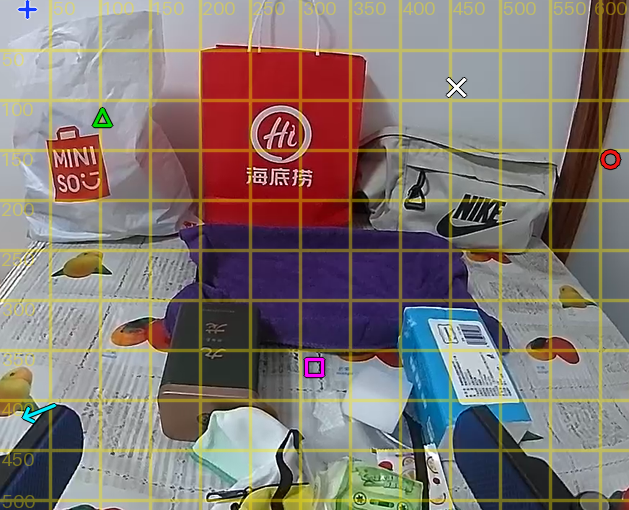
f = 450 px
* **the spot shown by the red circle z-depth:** 73.1 cm.
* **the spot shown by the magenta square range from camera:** 44.7 cm.
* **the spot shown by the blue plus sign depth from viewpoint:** 54.7 cm.
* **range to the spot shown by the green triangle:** 49.1 cm.
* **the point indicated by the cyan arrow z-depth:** 32.4 cm.
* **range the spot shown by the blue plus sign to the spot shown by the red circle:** 110.6 cm.
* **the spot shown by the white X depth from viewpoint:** 73.1 cm.
